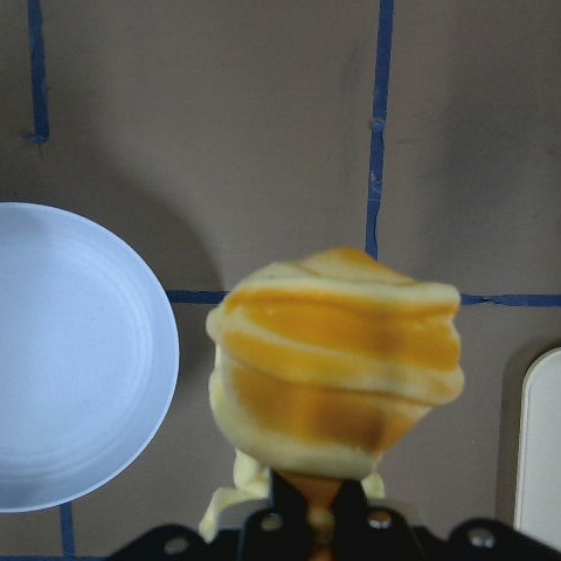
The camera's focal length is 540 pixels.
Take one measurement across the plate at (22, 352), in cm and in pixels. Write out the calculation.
True span ≈ 21.7 cm
Edges: (35, 205), (35, 510)
Apparent span = 510 − 205 = 305 px
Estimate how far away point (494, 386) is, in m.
0.443
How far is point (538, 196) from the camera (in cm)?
40.9
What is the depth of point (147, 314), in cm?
41.5
